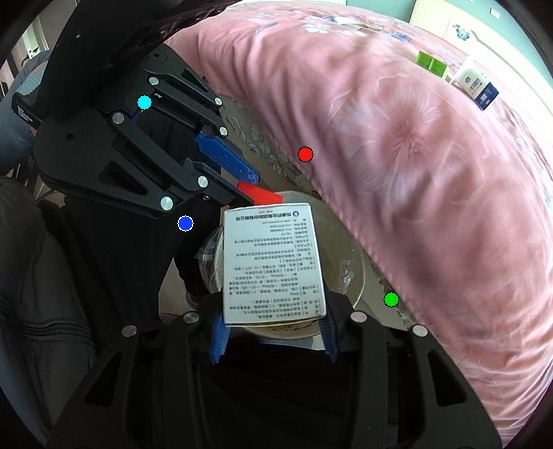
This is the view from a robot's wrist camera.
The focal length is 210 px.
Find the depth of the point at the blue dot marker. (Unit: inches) 12.3 in
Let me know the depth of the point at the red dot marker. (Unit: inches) 9.2 in
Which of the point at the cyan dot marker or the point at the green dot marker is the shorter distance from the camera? The point at the cyan dot marker
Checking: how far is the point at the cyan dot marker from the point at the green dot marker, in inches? 15.4 in
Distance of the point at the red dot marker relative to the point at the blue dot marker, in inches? 8.2 in
